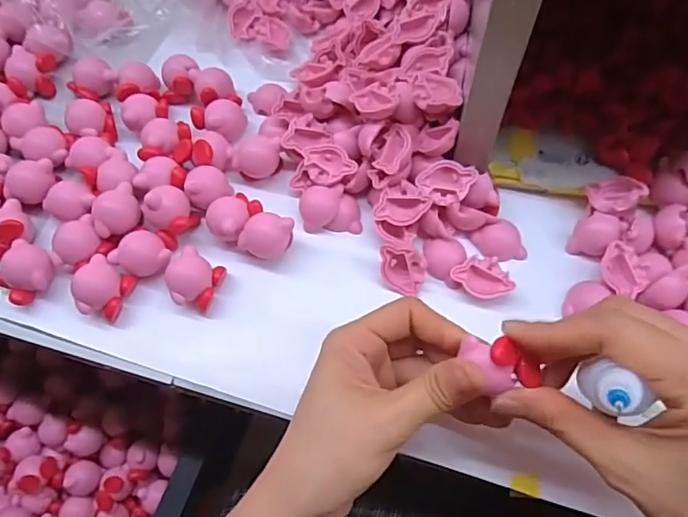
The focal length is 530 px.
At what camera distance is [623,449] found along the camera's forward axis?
217mm

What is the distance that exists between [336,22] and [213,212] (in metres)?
0.210

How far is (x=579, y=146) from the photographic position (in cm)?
37.5

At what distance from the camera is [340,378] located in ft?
0.839

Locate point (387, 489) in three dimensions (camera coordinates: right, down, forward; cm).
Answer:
(4.0, 21.5, 49.7)

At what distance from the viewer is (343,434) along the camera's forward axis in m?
0.238

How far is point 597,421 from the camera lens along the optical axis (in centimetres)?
22.5

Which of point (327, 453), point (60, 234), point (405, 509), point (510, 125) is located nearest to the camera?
point (327, 453)

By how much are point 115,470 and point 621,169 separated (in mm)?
485

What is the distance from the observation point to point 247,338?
1.133 ft

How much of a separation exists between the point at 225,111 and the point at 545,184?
0.231 m

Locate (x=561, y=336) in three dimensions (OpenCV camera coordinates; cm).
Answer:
(9.1, 3.3, 22.4)

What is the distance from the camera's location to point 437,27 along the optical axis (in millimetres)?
378

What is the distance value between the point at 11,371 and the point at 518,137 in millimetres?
508

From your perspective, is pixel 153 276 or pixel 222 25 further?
pixel 222 25

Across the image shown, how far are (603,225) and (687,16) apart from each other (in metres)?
0.181

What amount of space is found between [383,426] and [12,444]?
406 millimetres

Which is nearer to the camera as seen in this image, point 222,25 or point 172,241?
point 172,241

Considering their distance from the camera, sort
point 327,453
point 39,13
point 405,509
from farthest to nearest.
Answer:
point 405,509
point 39,13
point 327,453

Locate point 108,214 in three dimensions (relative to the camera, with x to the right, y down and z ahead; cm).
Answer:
(-15.3, -2.9, 34.7)

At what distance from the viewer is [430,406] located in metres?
0.245

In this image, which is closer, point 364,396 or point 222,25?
point 364,396

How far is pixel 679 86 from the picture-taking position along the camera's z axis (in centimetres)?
36.0
